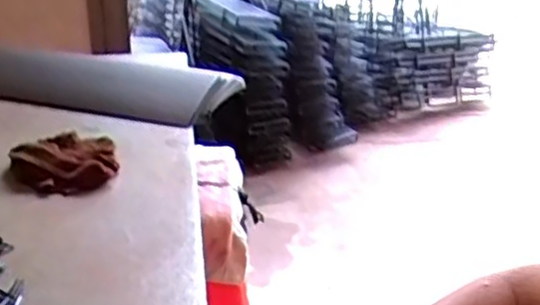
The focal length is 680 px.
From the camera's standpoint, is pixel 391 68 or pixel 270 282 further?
pixel 391 68

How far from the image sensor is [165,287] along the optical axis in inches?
28.65

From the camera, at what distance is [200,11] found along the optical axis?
6.198 ft

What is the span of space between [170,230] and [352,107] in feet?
4.779

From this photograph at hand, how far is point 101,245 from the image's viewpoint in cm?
80.6

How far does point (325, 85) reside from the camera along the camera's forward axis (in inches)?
79.58

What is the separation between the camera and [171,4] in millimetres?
2070

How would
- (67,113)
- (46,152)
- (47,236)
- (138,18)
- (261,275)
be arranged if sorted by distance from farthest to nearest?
(138,18)
(261,275)
(67,113)
(46,152)
(47,236)

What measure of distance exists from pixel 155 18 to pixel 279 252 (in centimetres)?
102.8

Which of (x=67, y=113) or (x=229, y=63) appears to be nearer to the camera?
(x=67, y=113)

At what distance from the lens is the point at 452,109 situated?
2406 millimetres

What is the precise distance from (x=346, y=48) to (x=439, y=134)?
0.472 meters

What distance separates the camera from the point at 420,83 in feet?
7.574

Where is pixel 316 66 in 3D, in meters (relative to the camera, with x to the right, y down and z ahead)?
(0.135, -0.248, 1.967)

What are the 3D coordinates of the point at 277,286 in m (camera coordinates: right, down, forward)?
(0.020, 0.329, 1.689)

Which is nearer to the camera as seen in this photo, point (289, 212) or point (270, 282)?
point (270, 282)

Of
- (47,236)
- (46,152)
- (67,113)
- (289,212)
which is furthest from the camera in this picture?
(289,212)

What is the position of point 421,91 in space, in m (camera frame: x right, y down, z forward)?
(0.513, -0.206, 2.300)

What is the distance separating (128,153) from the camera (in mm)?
991

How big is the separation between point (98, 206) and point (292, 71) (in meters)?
1.090

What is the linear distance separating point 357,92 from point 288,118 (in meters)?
0.296

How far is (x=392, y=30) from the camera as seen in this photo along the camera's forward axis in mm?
2272

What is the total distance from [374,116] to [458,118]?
0.355 meters
